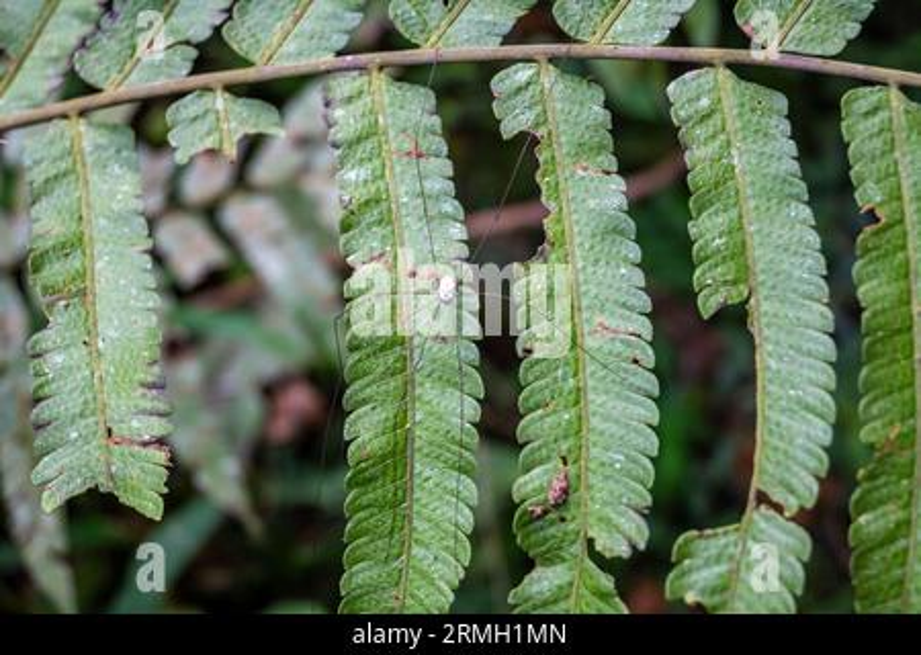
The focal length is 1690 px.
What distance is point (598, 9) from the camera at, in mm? 264 mm
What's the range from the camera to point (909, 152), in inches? 10.0 in
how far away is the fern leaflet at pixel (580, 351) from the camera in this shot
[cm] 25.5 cm
